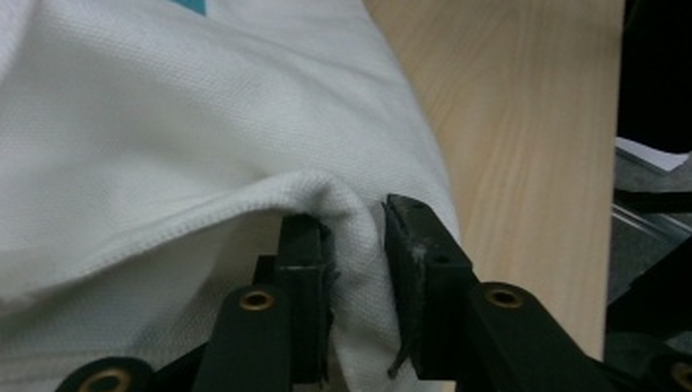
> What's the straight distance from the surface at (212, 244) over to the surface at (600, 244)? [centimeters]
15.4cm.
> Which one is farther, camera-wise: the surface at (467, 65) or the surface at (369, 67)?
The surface at (467, 65).
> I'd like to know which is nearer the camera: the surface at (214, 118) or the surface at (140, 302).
The surface at (140, 302).
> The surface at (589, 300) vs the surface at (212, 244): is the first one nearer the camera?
No.
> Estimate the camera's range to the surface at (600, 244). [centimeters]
17.6cm.
